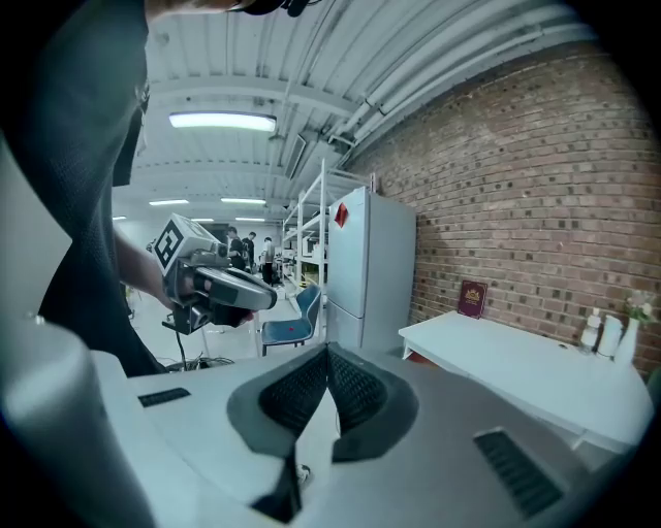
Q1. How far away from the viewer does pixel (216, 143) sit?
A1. 6 ft

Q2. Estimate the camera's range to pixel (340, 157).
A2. 7 ft

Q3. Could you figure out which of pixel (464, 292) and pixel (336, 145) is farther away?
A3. pixel (336, 145)

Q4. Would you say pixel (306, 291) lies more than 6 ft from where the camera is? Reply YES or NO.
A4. NO

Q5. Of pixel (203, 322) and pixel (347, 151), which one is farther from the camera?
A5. pixel (347, 151)

